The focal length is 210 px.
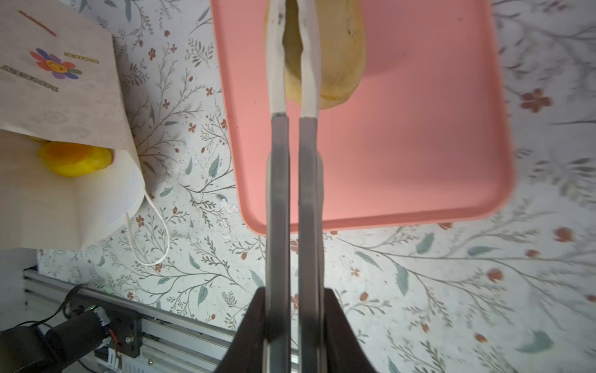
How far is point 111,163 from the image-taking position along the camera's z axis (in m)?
0.359

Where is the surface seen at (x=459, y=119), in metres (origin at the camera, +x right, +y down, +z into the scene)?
(0.147, -0.052, 0.187)

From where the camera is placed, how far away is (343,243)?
0.757 feet

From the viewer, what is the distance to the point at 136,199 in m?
0.335

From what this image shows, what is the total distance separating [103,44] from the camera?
32.2 centimetres

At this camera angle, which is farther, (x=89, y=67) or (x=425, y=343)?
(x=89, y=67)

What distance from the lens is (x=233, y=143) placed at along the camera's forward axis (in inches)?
10.30

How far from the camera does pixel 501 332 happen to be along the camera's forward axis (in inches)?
7.30

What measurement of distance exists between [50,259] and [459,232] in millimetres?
742

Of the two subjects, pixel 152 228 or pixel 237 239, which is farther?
pixel 152 228

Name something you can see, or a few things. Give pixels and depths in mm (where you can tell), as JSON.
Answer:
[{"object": "pale bun", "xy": [335, 64]}, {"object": "pink tray", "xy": [403, 145], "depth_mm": 204}]

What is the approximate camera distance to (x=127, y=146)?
0.262 metres

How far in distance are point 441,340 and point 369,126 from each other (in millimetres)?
208

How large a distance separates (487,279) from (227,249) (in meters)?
0.285

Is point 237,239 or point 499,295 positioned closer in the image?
point 499,295

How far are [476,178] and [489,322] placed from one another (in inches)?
4.80

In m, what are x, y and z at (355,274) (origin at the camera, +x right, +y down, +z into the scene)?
(0.065, 0.095, 0.227)

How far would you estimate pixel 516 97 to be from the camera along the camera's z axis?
176 mm
